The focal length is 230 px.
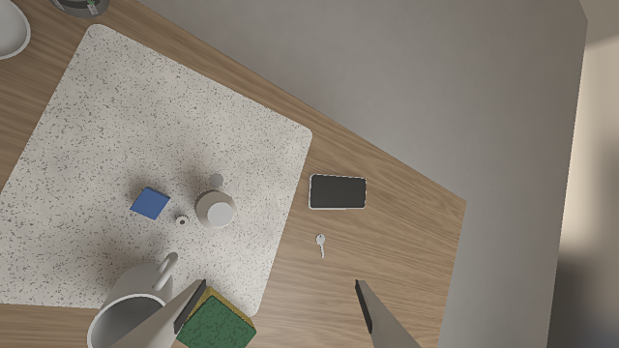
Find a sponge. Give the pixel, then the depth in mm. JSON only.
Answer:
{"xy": [216, 324], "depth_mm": 352}

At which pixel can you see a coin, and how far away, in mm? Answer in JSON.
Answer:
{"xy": [216, 180], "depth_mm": 388}

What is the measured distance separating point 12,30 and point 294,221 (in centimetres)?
45.9

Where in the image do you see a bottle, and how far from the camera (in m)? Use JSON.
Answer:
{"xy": [216, 210], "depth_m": 0.285}

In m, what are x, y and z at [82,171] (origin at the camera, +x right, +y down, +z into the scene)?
(-0.302, -0.003, 0.310)

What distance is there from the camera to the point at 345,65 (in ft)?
4.68

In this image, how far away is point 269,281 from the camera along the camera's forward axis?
0.43m

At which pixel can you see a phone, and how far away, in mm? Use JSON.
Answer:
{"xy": [336, 191], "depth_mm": 499}

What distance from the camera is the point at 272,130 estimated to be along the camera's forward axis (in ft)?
1.44

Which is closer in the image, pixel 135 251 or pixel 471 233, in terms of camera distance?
pixel 135 251

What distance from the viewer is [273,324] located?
1.437 feet

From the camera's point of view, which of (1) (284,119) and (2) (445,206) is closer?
(1) (284,119)

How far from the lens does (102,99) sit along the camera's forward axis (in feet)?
1.05

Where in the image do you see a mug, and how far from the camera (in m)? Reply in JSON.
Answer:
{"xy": [134, 306], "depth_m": 0.333}

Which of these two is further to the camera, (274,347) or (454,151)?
(454,151)

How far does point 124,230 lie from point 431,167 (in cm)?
194.1

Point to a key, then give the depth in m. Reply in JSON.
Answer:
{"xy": [320, 242], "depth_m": 0.485}

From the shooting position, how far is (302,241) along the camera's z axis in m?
0.47

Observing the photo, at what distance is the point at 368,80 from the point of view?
1.52 meters

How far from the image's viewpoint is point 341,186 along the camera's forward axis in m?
0.51

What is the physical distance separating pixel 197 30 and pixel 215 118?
2.972ft

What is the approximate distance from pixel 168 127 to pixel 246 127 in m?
0.12

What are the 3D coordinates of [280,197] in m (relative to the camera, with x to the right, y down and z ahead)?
(-0.055, 0.045, 0.446)
